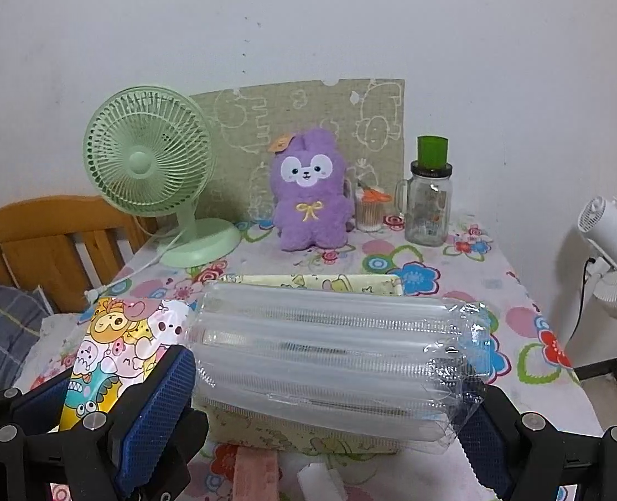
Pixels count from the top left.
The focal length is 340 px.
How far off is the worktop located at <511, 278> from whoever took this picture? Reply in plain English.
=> The depth is 47.1 centimetres.
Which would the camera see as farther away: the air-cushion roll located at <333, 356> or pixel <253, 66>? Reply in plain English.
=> Pixel <253, 66> sits farther back.
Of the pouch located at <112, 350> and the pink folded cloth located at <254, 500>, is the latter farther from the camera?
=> yes
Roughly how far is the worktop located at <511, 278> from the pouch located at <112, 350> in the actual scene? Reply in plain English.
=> About 53.5 centimetres.
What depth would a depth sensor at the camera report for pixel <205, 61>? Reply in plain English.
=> 57.3 centimetres or so.
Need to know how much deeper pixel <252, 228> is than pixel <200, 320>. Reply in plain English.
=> Around 57.6 centimetres, I think.
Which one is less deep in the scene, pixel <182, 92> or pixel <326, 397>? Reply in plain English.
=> The closer one is pixel <326, 397>.
